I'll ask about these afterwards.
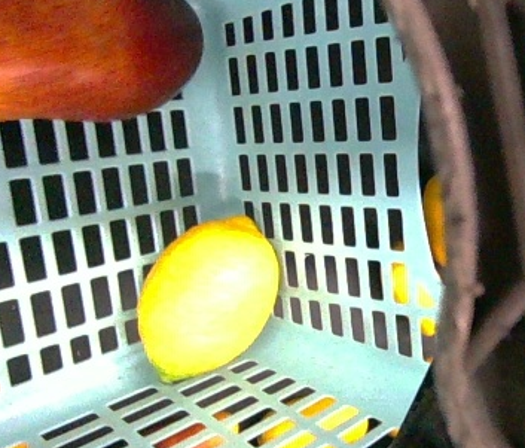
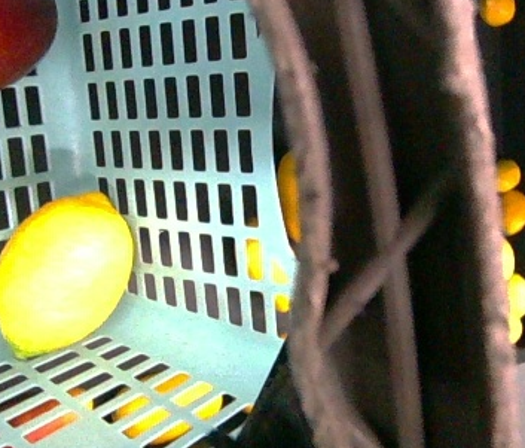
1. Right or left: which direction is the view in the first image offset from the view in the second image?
left
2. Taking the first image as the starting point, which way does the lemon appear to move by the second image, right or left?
left
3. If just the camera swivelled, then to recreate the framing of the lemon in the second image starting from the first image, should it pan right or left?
right
